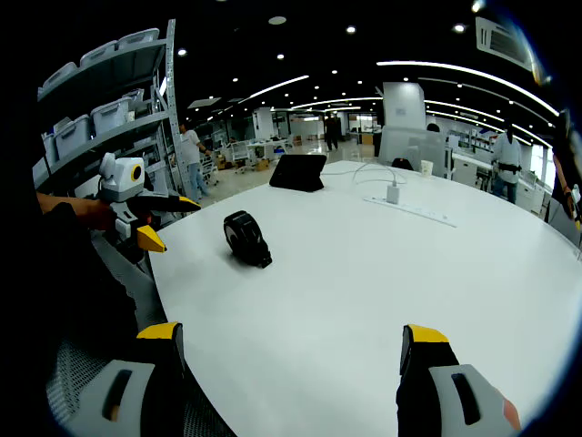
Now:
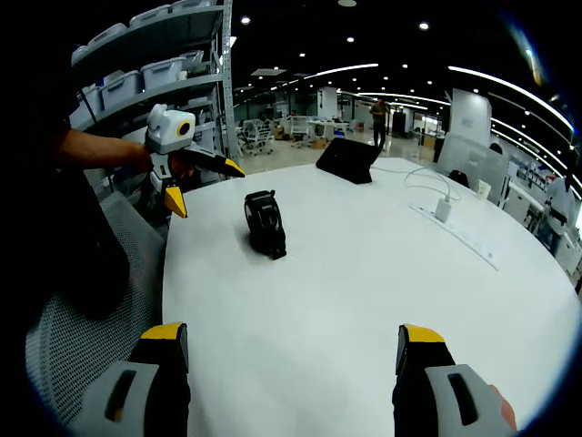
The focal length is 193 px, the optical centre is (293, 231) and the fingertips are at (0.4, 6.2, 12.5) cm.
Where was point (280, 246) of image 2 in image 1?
[266, 255]
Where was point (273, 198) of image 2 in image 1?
[249, 216]
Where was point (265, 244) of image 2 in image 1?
[252, 256]
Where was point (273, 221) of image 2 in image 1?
[255, 234]
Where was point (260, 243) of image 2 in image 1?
[247, 256]
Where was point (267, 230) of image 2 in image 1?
[251, 244]
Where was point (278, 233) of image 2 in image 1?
[261, 245]
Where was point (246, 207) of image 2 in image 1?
[227, 228]
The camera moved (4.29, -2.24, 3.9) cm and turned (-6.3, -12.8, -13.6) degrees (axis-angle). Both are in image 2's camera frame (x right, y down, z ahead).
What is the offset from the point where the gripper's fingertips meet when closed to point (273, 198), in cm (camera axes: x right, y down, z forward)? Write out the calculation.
Same point in image 1: (249, 216)
Lens distortion: small
With the camera's turn undone = (249, 216) rotated by (6.3, 12.8, 13.6) degrees = (299, 190)
Shift in x = 299 − 273 = 26 px
Pixels from centre = 299 − 293 = 6 px
Depth = (focal length × move right − pixels from centre × move ahead) / shift = (193 × 4.29 − 6 × 3.9) / 26 = (827.97 − 23.4) / 26 = 804.57 / 26 = 30.9 cm
Right of the camera = (x − centre x) × depth / focal length = (273 − 293) × 30.9 / 193 = -3.2 cm
Down from the camera = (y − centre y) × depth / focal length = (198 − 231) × 30.9 / 193 = -5.3 cm
Offset = (right, down, depth) − fingertips = (-3.2, -5.3, 30.9) − (0.4, 6.2, 12.5) = (-3.6, -11.5, 18.4) cm
If I closed now, would that point be between the fingertips? no
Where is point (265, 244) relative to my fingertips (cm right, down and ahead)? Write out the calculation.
Same point in image 1: (252, 256)
Lens distortion: small
With the camera's turn undone = (252, 256) rotated by (6.3, 12.8, 13.6) degrees = (293, 229)
Shift in x = 293 − 265 = 28 px
Pixels from centre = 293 − 293 = 0 px
Depth = (focal length × move right − pixels from centre × move ahead) / shift = (193 × 4.29 − 0 × 3.9) / 28 = (827.97 − 0) / 28 = 827.97 / 28 = 29.6 cm
Right of the camera = (x − centre x) × depth / focal length = (265 − 293) × 29.6 / 193 = -4.3 cm
Down from the camera = (y − centre y) × depth / focal length = (244 − 231) × 29.6 / 193 = 2.0 cm
Offset = (right, down, depth) − fingertips = (-4.3, 2.0, 29.6) − (0.4, 6.2, 12.5) = (-4.7, -4.2, 17.1) cm
If I closed now, would that point be between the fingertips? no
